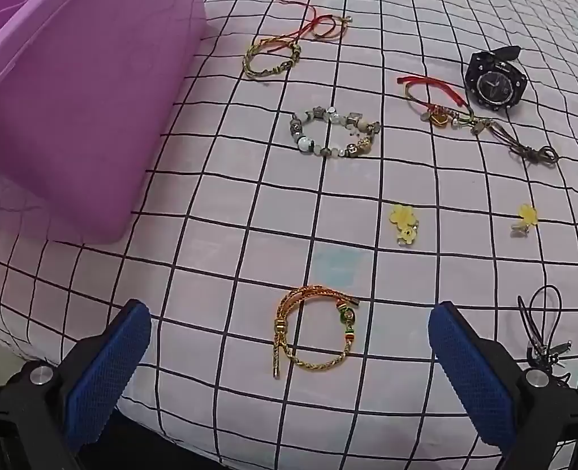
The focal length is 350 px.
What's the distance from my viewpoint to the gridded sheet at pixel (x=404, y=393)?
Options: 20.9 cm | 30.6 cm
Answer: 20.9 cm
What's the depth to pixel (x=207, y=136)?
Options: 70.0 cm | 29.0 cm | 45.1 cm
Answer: 29.0 cm
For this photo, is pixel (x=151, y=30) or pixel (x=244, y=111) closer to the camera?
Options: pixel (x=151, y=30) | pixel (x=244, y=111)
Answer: pixel (x=151, y=30)
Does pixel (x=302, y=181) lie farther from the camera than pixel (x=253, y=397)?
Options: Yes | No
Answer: Yes
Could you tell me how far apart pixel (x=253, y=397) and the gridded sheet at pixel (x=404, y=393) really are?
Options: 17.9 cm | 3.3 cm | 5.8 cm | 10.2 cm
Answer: 10.2 cm
